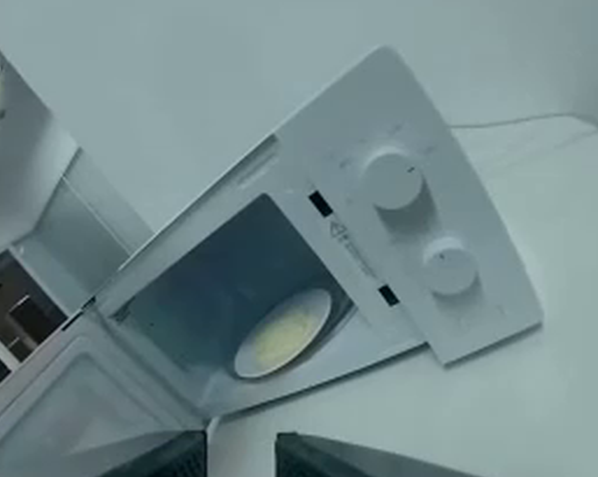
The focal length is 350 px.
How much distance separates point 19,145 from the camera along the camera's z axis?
9.613 ft

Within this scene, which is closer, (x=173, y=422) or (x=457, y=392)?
(x=457, y=392)

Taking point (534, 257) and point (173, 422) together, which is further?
point (173, 422)

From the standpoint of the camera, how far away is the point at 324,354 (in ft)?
1.295

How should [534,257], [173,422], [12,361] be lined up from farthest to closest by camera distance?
[12,361] > [173,422] > [534,257]

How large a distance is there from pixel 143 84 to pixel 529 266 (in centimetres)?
77.5

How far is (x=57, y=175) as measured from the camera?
344.4 centimetres

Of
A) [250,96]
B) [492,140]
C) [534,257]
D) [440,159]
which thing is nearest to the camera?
[440,159]

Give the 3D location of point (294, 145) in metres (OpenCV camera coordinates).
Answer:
(-0.003, -0.066, 0.249)

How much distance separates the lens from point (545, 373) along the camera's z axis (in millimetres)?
252

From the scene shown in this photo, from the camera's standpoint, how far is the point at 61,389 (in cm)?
34.7

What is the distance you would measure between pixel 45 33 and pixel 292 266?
0.832 meters

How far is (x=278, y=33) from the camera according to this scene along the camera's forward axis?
605mm

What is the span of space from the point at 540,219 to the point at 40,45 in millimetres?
1090

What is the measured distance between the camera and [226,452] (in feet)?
1.379

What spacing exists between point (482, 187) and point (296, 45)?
501 mm

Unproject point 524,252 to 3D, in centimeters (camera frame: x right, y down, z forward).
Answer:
(25.6, 1.3, 37.6)

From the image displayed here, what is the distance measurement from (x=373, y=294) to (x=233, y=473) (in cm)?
28.3

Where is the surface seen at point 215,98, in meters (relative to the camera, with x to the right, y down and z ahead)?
(-0.165, -0.289, 0.689)

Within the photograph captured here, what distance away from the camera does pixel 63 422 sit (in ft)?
1.089

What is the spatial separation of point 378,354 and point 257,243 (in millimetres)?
333

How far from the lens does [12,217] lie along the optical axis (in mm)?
3631

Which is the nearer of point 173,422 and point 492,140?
point 173,422
